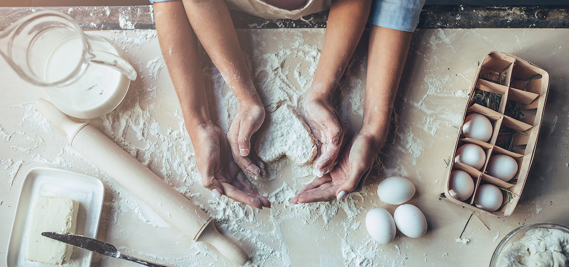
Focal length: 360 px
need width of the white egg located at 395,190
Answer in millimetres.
44 mm
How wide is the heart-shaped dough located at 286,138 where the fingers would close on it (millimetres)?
93 mm
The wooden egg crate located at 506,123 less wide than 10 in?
Yes
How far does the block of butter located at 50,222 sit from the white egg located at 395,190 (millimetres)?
535 mm
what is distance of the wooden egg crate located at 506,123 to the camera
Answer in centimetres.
54.7 cm
